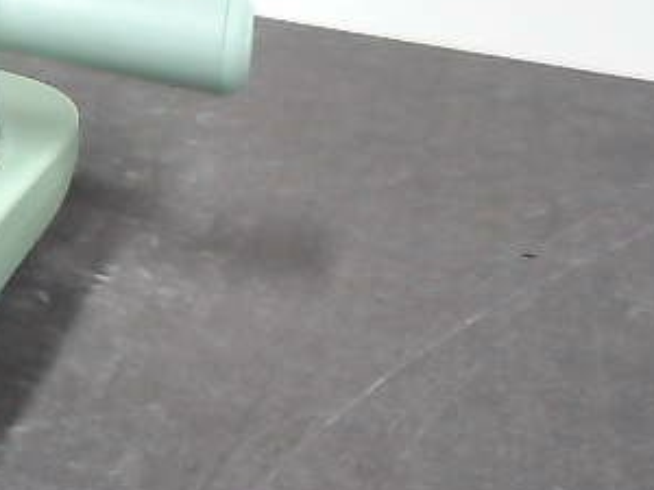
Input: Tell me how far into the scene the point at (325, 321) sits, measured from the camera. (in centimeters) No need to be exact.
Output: The camera is 39 centimeters from the point at (325, 321).
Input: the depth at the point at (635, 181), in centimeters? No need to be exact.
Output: 56 centimeters, roughly.
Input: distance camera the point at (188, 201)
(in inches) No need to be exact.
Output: It's 18 inches away.
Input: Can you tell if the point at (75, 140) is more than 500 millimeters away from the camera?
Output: No
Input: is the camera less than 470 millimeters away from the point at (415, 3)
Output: No
